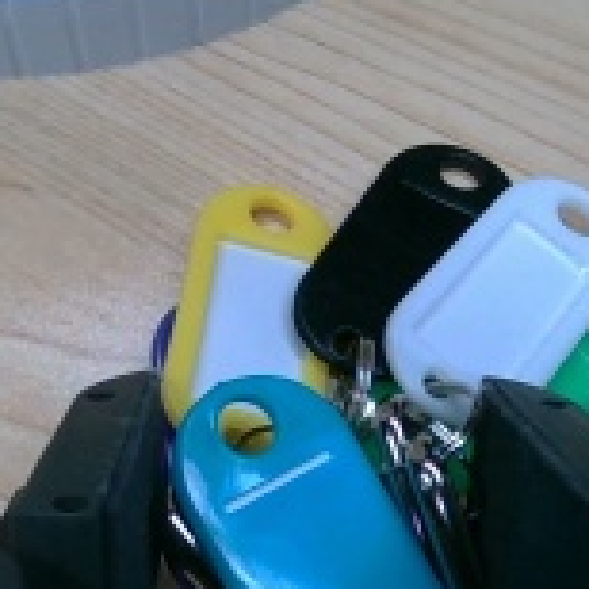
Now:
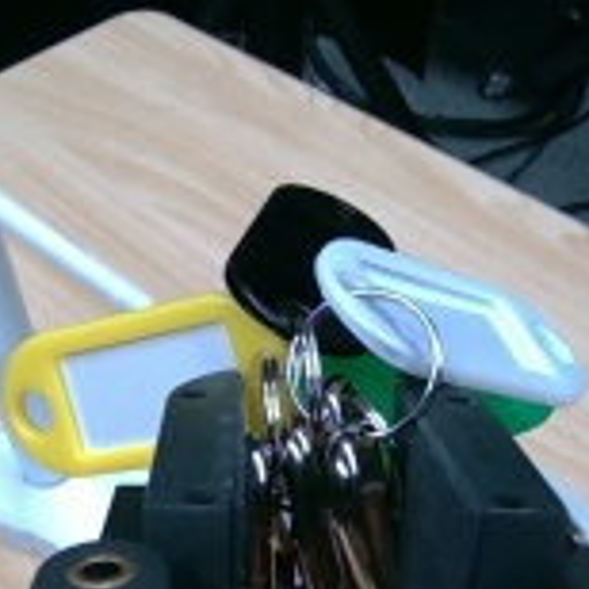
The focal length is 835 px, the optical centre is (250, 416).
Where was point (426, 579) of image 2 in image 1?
on the gripper
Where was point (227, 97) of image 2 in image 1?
out of view
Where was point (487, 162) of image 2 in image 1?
out of view
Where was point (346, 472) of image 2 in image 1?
moved
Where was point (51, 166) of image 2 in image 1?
out of view
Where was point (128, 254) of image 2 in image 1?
out of view
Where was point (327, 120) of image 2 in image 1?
out of view
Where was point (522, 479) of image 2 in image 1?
on the gripper
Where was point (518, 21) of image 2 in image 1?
out of view
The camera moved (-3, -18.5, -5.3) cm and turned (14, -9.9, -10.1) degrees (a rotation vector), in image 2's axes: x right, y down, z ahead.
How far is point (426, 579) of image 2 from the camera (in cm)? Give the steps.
Same point in image 1: it moves with the camera, so can't triangulate
Estimated depth ~ 8.6 cm
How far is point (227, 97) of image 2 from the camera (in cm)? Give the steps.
Same point in image 1: out of view, so can't triangulate
Estimated depth ~ 47.1 cm
